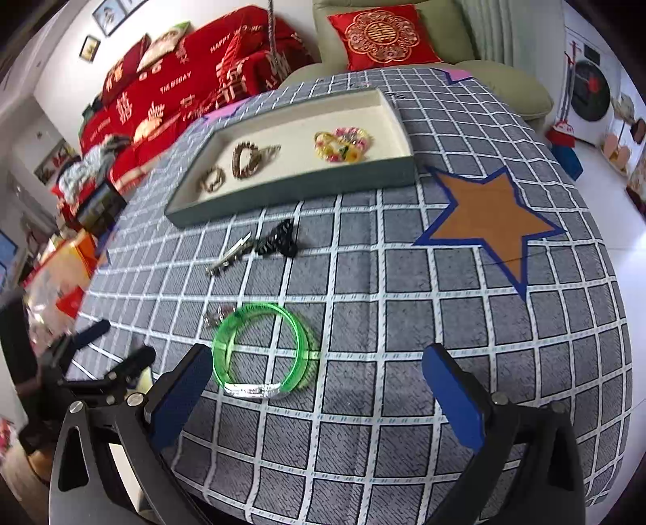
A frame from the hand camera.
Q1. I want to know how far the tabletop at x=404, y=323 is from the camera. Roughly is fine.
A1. 16cm

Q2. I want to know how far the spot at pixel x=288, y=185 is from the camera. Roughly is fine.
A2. 22cm

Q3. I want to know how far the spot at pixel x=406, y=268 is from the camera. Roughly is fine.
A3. 18cm

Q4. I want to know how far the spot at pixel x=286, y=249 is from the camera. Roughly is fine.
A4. 21cm

